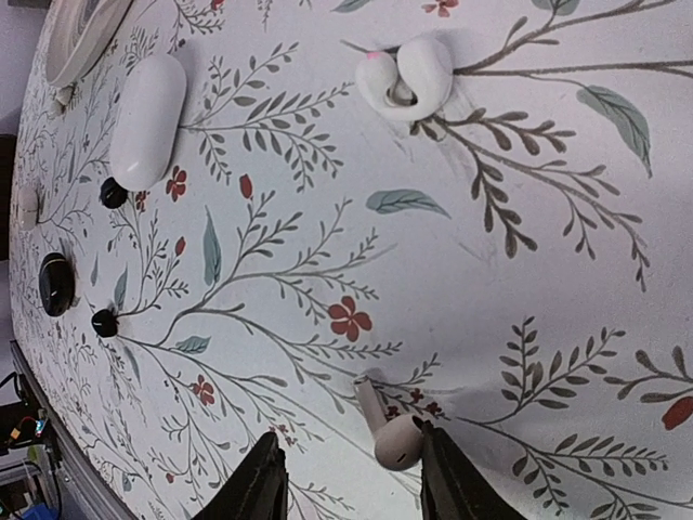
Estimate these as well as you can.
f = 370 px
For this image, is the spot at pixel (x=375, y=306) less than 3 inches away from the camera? No
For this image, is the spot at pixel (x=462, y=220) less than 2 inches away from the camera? No
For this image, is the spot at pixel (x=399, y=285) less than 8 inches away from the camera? Yes
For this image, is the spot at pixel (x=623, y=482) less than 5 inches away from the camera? Yes
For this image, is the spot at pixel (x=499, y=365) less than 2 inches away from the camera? No
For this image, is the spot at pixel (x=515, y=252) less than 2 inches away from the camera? No
